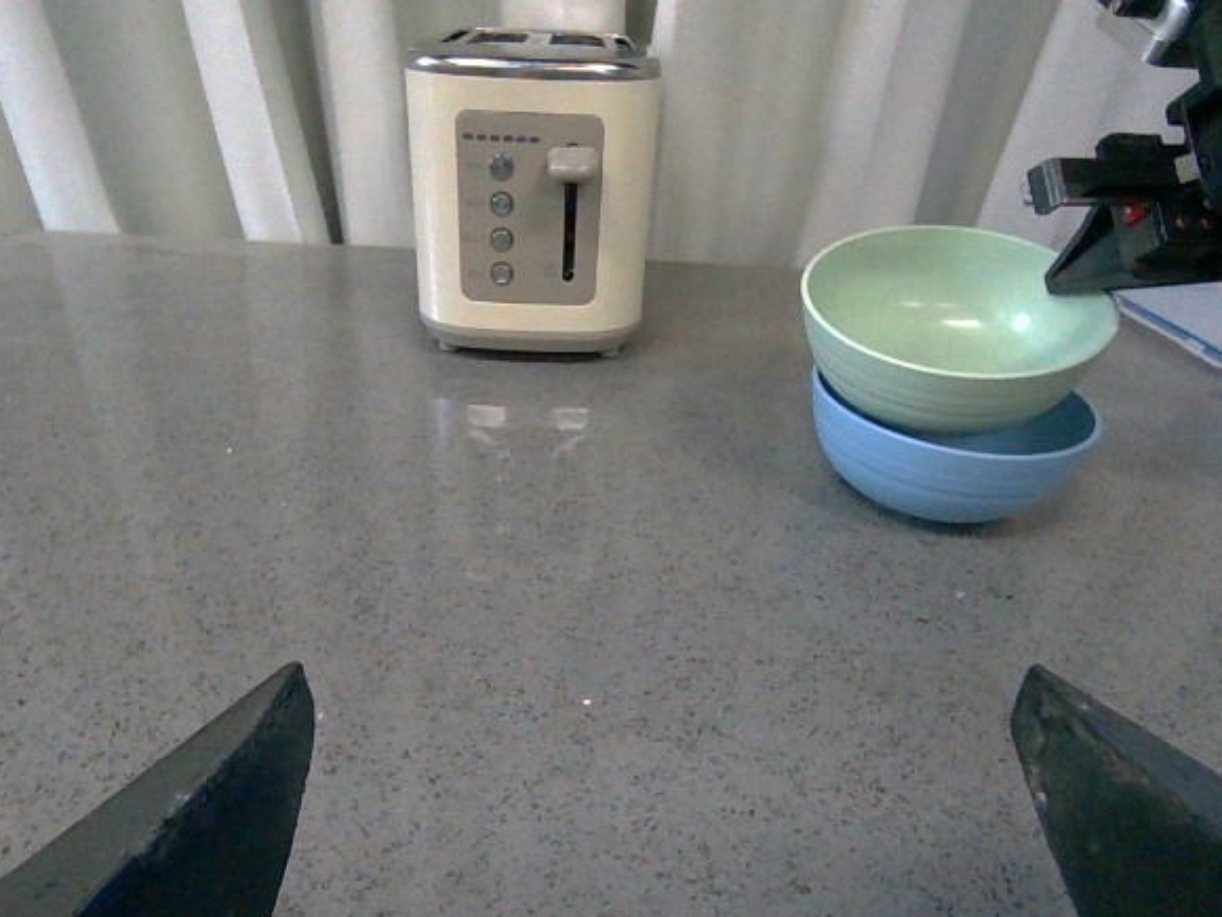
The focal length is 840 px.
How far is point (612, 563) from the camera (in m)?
0.372
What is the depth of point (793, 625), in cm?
34.0
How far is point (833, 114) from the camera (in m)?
0.699
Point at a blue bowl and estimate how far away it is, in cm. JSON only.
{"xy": [949, 479], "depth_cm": 36.2}
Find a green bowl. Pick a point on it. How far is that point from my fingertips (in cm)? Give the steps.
Where the fingertips would meet: at (650, 695), depth ≈ 10.2 cm
Green bowl: at (940, 332), depth ≈ 45.3 cm
Forward = object depth - fingertip depth = 45.3 - 10.2 = 35.1 cm
Right of the fingertips ≈ 18.8 cm
Down from the fingertips ≈ -12.2 cm
Total distance = √(forward² + right² + down²) = √(35.1² + 18.8² + (-12.2)²) = 41.6 cm
